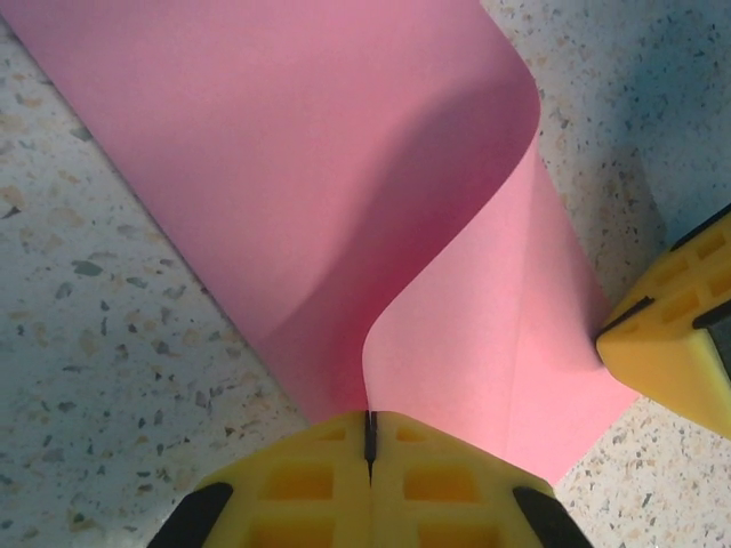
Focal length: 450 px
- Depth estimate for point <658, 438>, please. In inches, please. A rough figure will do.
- 6 inches.
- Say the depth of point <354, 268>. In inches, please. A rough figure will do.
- 4 inches.
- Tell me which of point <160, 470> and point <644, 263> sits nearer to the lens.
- Point <160, 470>.
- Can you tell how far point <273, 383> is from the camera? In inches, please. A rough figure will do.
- 4 inches.
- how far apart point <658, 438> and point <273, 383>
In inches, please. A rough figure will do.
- 5 inches.
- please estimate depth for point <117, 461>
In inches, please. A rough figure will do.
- 4 inches.
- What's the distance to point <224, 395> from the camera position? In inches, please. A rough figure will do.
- 4 inches.
